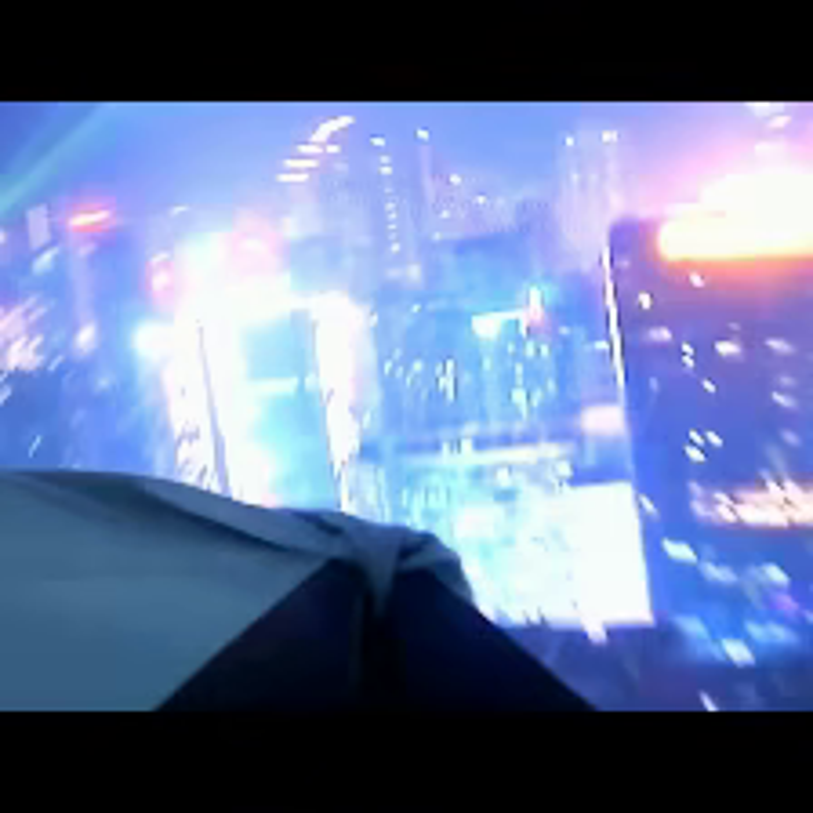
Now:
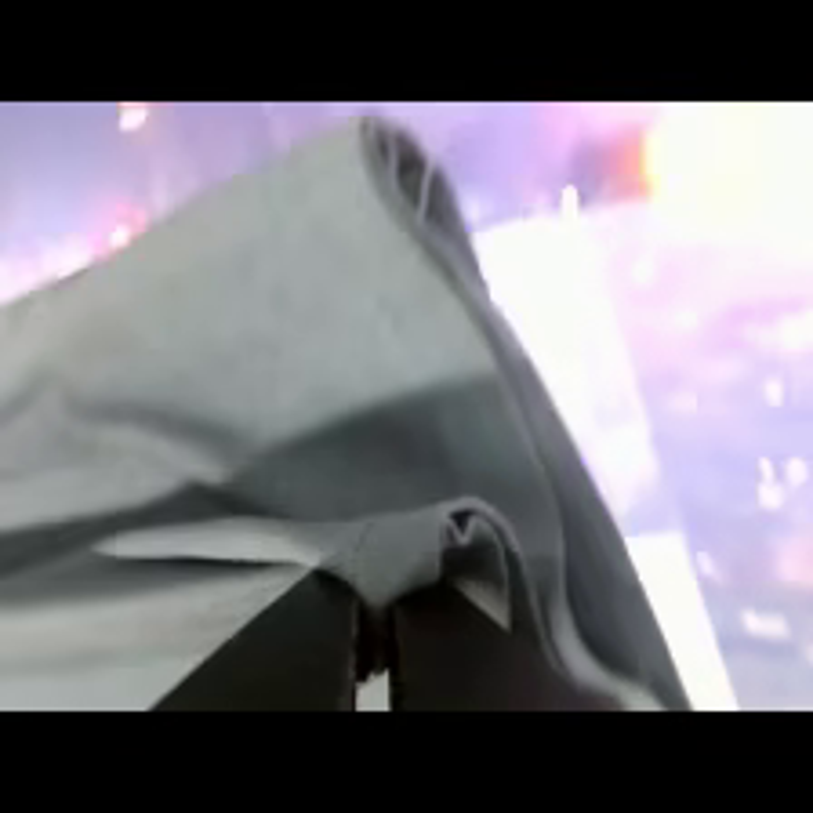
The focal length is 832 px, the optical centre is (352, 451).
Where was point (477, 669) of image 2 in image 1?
on the gripper
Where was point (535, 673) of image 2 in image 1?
on the gripper
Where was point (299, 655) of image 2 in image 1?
on the gripper
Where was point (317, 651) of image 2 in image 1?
on the gripper
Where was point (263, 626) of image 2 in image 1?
on the gripper
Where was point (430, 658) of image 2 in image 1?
on the gripper
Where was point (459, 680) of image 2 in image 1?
on the gripper
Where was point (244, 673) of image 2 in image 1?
on the gripper
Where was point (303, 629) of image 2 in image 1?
on the gripper
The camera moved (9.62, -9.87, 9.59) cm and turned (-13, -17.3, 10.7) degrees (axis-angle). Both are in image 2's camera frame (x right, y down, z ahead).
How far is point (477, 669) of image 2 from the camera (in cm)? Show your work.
Same point in image 1: it moves with the camera, so can't triangulate
Depth by eye: about 10.9 cm
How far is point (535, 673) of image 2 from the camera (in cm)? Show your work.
Same point in image 1: it moves with the camera, so can't triangulate
Depth by eye: about 10.8 cm
